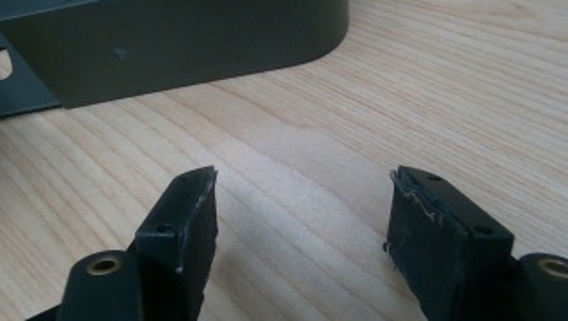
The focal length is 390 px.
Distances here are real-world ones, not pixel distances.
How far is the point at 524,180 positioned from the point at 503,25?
70mm

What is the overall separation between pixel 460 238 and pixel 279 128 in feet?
0.264

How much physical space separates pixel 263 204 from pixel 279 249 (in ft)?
0.051

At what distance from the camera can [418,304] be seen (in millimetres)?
99

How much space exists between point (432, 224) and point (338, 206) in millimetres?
44

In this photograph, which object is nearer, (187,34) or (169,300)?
(169,300)

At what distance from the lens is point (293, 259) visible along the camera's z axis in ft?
0.355

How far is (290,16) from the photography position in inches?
5.38

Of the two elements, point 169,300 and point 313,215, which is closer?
point 169,300

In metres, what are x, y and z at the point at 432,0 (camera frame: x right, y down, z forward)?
(0.062, -0.067, 0.168)

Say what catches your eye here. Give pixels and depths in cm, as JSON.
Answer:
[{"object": "light wooden worktop", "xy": [460, 84], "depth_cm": 14.0}, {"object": "dark slotted rack", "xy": [176, 34], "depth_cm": 13.3}]

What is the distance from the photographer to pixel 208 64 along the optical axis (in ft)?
0.479

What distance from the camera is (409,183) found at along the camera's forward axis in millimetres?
85

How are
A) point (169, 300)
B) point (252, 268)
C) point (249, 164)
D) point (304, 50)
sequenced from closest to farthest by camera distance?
point (169, 300) < point (252, 268) < point (249, 164) < point (304, 50)

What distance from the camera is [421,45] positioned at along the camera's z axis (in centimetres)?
15.3

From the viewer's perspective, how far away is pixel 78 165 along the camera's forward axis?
0.134m

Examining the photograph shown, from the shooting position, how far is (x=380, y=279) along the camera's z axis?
4.06 inches

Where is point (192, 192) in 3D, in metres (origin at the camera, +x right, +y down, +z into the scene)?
(-0.020, 0.007, 0.084)
